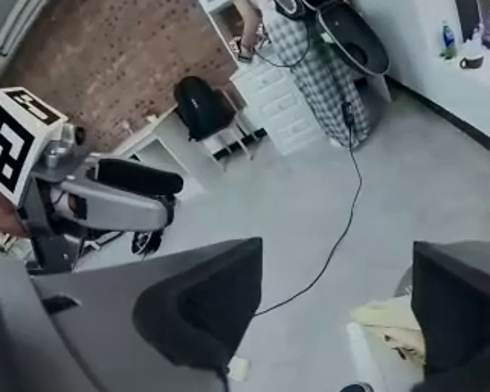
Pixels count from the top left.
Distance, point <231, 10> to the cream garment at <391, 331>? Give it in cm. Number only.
226.8
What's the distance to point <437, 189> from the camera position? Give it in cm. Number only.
79.8
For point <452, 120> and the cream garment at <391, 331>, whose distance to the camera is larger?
point <452, 120>
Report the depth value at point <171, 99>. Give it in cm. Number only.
231.9
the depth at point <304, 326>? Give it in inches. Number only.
35.2
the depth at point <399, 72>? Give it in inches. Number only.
49.7
